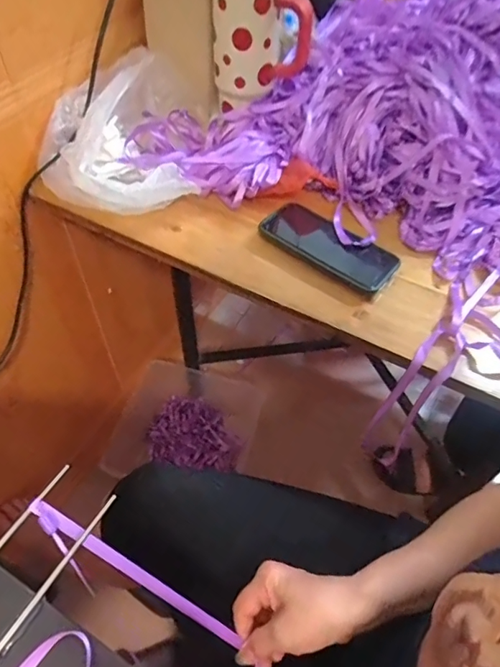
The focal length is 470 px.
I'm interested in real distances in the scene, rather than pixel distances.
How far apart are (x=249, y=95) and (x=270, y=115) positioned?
0.130ft

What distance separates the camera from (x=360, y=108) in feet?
1.983

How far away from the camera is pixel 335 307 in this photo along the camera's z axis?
1.688 feet

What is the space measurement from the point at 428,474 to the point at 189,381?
25.43 inches

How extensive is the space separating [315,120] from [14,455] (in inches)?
32.10

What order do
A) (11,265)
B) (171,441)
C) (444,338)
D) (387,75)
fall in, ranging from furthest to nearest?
(171,441) > (11,265) > (387,75) > (444,338)

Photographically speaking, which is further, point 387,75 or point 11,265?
point 11,265

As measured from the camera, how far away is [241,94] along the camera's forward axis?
629 mm

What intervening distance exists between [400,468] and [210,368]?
1.810 feet

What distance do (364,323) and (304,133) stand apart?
0.272 m

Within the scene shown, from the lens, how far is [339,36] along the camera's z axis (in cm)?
73.2

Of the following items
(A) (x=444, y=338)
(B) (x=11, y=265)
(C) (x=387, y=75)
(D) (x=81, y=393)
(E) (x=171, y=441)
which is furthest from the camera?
(E) (x=171, y=441)

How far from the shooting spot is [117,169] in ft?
1.930

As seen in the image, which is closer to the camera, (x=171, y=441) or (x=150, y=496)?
(x=150, y=496)

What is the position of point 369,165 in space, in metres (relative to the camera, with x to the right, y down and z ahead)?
(0.151, -0.212, 0.590)

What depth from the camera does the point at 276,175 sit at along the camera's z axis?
1.915 ft

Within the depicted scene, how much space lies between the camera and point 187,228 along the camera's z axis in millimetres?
588

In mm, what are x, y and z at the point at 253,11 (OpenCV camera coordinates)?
(5, -381, 553)

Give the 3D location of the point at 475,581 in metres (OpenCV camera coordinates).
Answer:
(0.148, 0.163, 0.306)

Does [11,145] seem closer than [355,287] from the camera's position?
No

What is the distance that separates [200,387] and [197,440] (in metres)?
0.142

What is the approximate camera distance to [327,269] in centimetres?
53.2

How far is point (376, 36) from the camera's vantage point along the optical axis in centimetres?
62.9
